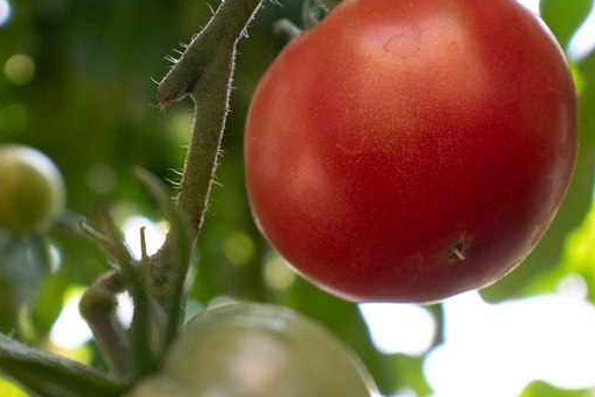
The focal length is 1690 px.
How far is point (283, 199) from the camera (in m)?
0.394
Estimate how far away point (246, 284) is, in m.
0.881
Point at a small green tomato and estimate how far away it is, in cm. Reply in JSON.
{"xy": [16, 189], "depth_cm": 74.3}
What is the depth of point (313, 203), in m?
0.387
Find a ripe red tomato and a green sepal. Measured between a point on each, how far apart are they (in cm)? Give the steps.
Ripe red tomato: at (413, 141), depth ~ 37.7 cm
Green sepal: at (35, 367), depth ~ 30.0 cm
Difference across the image ~ 8.4 cm
Depth difference = 37.7 - 30.0 = 7.7 cm
Distance = sqrt(difference across the image**2 + depth difference**2) = sqrt(8.4**2 + 7.7**2) = 11.4 cm
